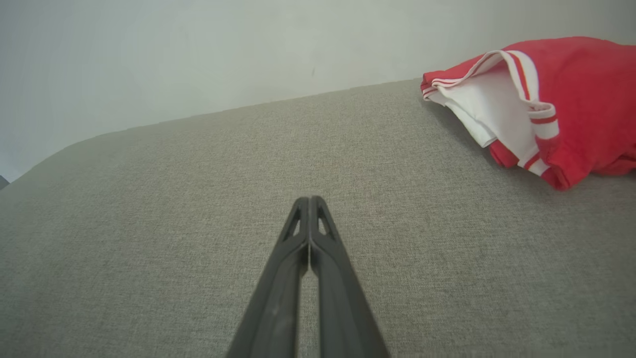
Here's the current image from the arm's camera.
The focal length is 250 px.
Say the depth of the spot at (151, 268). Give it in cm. It's 18.6 cm away.
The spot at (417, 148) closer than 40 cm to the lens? Yes
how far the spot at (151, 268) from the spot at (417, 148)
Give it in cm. Just about 24.3 cm.
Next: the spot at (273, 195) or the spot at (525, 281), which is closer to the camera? The spot at (525, 281) sits closer.
